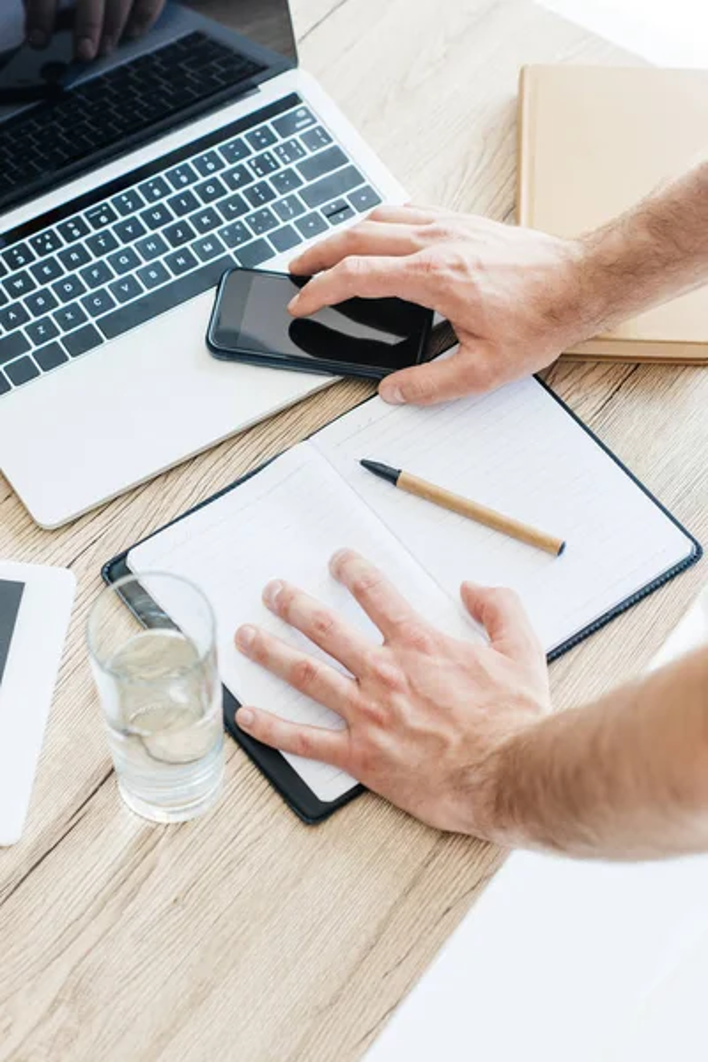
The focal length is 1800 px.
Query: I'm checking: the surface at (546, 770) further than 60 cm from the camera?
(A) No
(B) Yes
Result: (B)
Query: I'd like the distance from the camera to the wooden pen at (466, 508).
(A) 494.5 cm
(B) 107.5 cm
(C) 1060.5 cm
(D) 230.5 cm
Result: (B)
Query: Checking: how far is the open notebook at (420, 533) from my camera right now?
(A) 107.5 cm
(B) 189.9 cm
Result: (A)
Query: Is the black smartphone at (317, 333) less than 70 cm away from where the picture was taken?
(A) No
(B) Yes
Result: (A)
